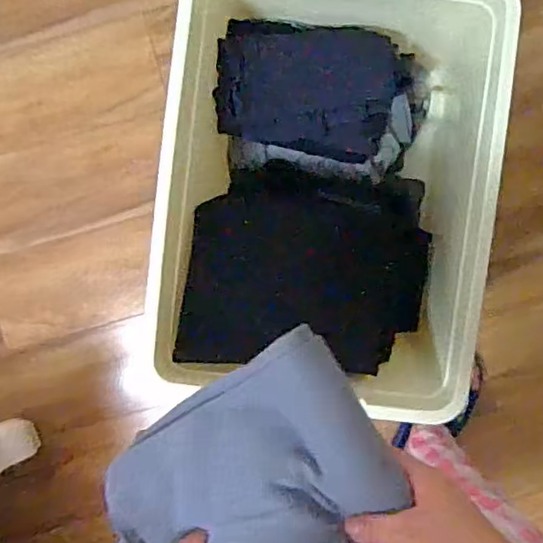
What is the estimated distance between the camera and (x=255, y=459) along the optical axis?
42.1cm

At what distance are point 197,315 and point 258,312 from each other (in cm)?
8.3

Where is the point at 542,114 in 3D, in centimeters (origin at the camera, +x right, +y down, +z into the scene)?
(47.6, -27.5, 96.6)

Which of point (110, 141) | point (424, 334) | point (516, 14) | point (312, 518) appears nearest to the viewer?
point (312, 518)

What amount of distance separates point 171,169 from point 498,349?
0.726 metres

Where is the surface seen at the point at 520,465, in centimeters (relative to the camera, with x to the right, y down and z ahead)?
(47.5, 36.5, 109.4)

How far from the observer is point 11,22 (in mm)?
1159

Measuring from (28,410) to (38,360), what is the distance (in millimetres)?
88

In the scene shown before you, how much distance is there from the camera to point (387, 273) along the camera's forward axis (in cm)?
88.4

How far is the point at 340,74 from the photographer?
2.760ft

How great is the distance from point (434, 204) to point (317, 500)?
2.100 ft

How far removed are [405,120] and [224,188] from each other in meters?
0.301

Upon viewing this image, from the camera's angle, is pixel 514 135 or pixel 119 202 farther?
pixel 119 202

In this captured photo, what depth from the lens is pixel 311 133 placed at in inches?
34.14

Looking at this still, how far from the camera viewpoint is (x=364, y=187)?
887mm

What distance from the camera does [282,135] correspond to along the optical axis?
86.2 cm

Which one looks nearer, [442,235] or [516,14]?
[516,14]

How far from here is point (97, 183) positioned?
44.34 inches

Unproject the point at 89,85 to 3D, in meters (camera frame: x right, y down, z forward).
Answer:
(-0.324, -0.345, 1.123)

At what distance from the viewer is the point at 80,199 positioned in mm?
1138

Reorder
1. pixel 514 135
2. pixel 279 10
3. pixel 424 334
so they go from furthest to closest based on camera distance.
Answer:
pixel 514 135 > pixel 424 334 > pixel 279 10

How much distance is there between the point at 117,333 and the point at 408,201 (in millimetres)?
589

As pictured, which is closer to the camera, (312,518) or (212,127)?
(312,518)
